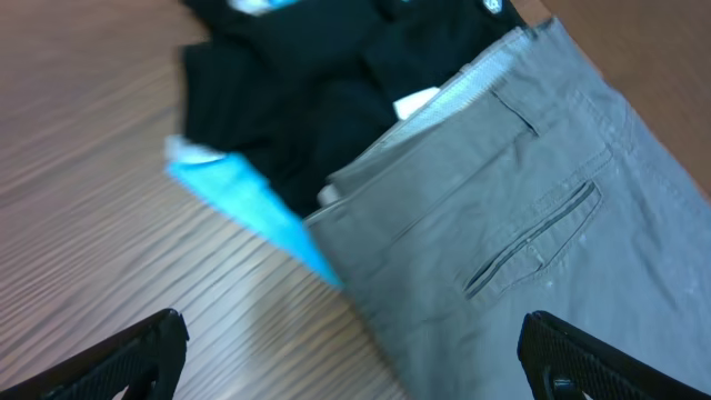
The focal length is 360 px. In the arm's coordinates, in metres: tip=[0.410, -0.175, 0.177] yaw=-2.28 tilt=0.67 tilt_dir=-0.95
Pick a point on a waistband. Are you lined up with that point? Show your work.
Waistband: pixel (467, 82)
Going straight down, the gripper lands at: (307, 295)
Offset right in the image ~ 0.106 m
Offset up in the image ~ 0.151 m
Image right, in the arm's axes = (cos(yaw), sin(yaw)) = (cos(-2.28), sin(-2.28)) = (-0.651, -0.759)
Image up, in the arm's axes = (-sin(yaw), cos(yaw)) = (0.759, -0.651)
Move = offset right * image right + offset up * image up = 0.106 * (-0.651, -0.759) + 0.151 * (0.759, -0.651) = (0.046, -0.179) m
Goal = tip + move = (0.410, -0.175) + (0.046, -0.179) = (0.456, -0.354) m
Distance to move = sqrt(0.046**2 + (-0.179)**2) = 0.185 m
Lined up (within 0.02 m)? 0.185 >= 0.02, so no
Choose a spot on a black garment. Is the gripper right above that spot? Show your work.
Black garment: pixel (279, 101)
Going straight down, the gripper lands at: (307, 295)
Offset right in the image ~ -0.027 m
Offset up in the image ~ 0.133 m
Image right, in the arm's axes = (cos(yaw), sin(yaw)) = (cos(-2.28), sin(-2.28)) = (-0.651, -0.759)
Image up, in the arm's axes = (-sin(yaw), cos(yaw)) = (0.759, -0.651)
Move = offset right * image right + offset up * image up = -0.027 * (-0.651, -0.759) + 0.133 * (0.759, -0.651) = (0.119, -0.066) m
Goal = tip + move = (0.410, -0.175) + (0.119, -0.066) = (0.529, -0.241) m
Distance to move = sqrt(0.119**2 + (-0.066)**2) = 0.136 m
Lined up (within 0.02 m)? 0.136 >= 0.02, so no
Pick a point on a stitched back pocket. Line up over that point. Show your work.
Stitched back pocket: pixel (533, 250)
Going straight down, the gripper lands at: (307, 295)
Offset right in the image ~ 0.152 m
Offset up in the image ~ 0.033 m
Image right, in the arm's axes = (cos(yaw), sin(yaw)) = (cos(-2.28), sin(-2.28)) = (-0.651, -0.759)
Image up, in the arm's axes = (-sin(yaw), cos(yaw)) = (0.759, -0.651)
Move = offset right * image right + offset up * image up = 0.152 * (-0.651, -0.759) + 0.033 * (0.759, -0.651) = (-0.074, -0.137) m
Goal = tip + move = (0.410, -0.175) + (-0.074, -0.137) = (0.336, -0.312) m
Distance to move = sqrt((-0.074)**2 + (-0.137)**2) = 0.156 m
Lined up already (within 0.02 m)? 0.156 >= 0.02, so no
